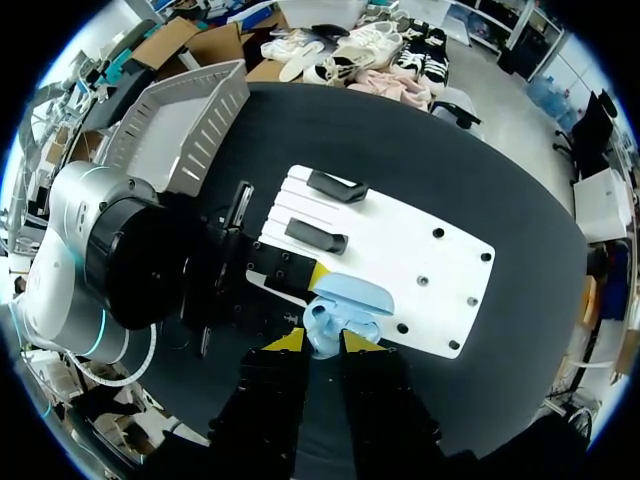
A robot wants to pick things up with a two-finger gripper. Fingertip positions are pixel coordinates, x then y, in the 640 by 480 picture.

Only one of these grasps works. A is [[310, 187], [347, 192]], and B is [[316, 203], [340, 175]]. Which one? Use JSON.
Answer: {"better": "B", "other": "finger_hits_object"}

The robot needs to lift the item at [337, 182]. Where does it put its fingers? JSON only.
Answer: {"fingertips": [[330, 208], [343, 176]]}

